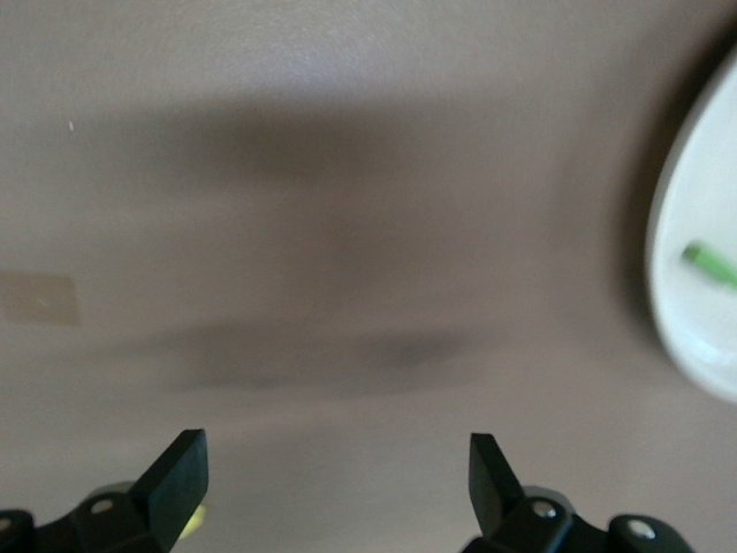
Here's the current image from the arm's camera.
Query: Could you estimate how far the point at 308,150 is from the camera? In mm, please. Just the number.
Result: 168
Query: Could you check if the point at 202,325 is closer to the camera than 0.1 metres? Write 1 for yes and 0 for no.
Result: 0
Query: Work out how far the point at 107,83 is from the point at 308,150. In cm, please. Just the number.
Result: 7.2
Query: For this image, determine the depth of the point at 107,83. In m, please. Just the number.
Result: 0.154
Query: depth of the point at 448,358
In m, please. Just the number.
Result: 0.211
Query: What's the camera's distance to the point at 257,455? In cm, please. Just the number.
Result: 22.8
